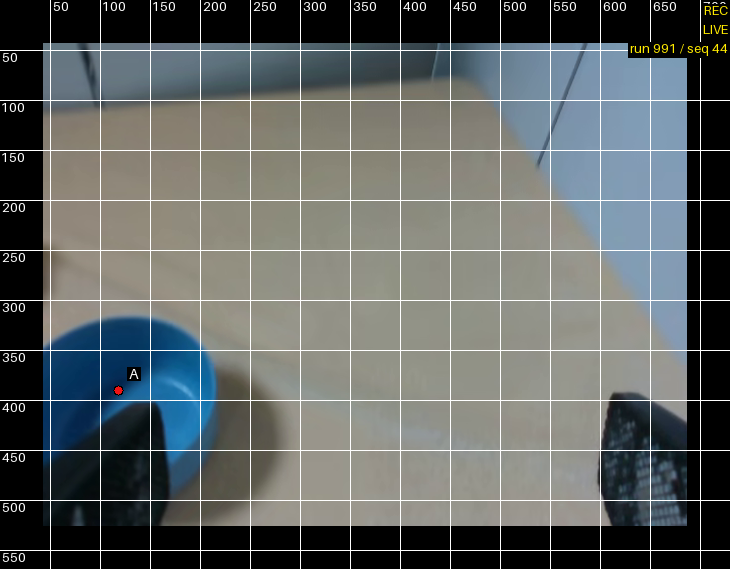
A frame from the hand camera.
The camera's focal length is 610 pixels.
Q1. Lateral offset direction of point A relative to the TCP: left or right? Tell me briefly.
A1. Point A? left.

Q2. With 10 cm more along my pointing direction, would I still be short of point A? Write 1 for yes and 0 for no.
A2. 1

